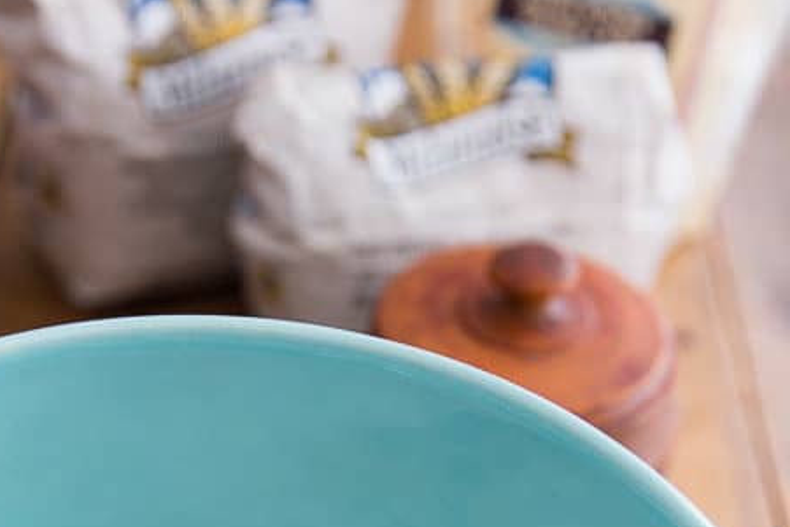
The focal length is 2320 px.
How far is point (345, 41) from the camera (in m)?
0.84
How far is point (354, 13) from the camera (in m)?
0.84
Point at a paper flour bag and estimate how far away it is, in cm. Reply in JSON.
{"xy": [169, 42], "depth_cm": 80.8}
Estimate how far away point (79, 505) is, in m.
0.69
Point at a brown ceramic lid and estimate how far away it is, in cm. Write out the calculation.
Location: (545, 331)
Edges: (405, 272), (671, 387)
Size in the image = sqrt((671 - 405)^2 + (387 - 272)^2) = 290 px
Physical size ≈ 9.1 cm
Distance from the camera = focal length * physical size / size in the image = 2320 * 9.1 / 290 = 72.8 cm
